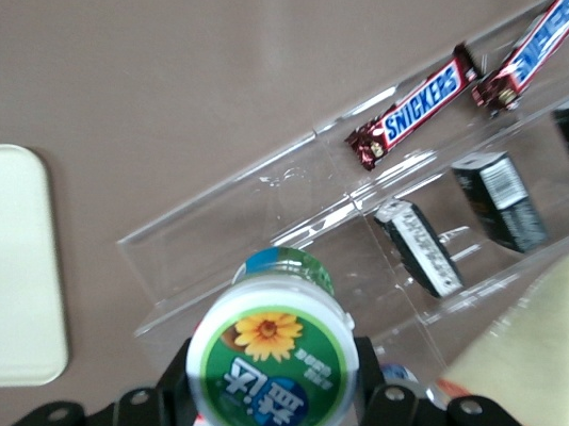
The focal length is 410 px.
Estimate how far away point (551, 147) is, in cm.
41.8
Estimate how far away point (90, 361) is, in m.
0.463
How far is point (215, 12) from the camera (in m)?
0.414
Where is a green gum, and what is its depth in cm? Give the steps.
Location: (274, 367)
Opposite edges: (212, 307), (347, 409)
Apparent span = sqrt((347 - 212)^2 + (409 - 307)^2) = 169 px
Real span: about 5.3 cm
Distance = focal length * real span / apparent span = 410 * 5.3 / 169 = 12.9 cm
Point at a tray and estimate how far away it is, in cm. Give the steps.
Location: (3, 263)
Opposite edges: (15, 145), (15, 387)
Apparent span = 387 - 145 = 242 px
Real span: about 27.3 cm
Distance = focal length * real span / apparent span = 410 * 27.3 / 242 = 46.3 cm
